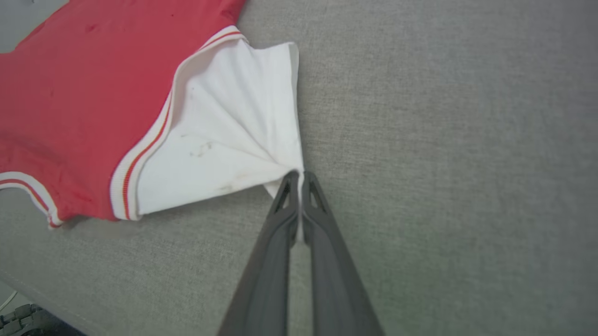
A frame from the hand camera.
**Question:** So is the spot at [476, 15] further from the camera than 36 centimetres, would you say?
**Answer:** no

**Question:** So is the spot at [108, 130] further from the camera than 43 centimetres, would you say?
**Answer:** no

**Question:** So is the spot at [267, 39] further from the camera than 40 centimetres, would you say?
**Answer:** no

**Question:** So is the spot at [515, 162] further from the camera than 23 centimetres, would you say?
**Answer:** no

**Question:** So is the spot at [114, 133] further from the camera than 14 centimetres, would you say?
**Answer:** yes

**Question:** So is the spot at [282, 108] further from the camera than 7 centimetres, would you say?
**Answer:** yes

